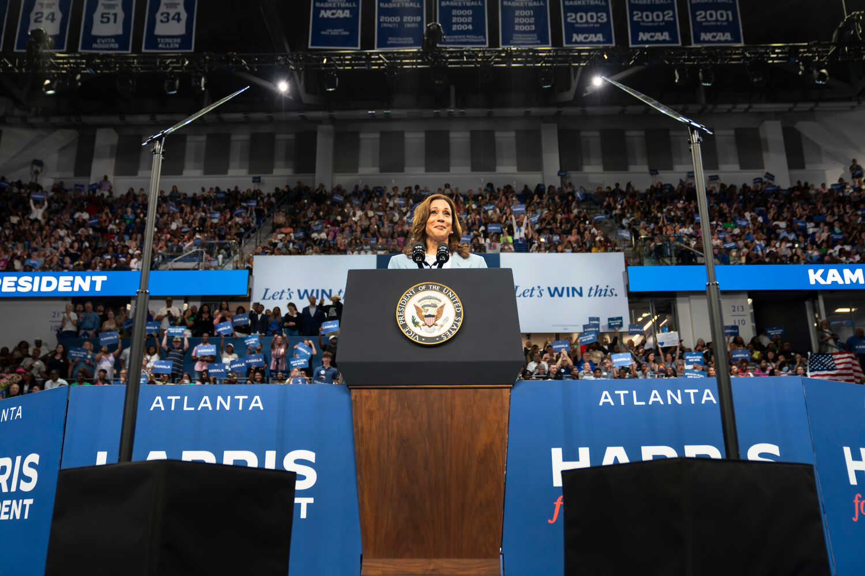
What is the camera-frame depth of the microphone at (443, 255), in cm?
366.2
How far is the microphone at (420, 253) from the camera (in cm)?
373.4
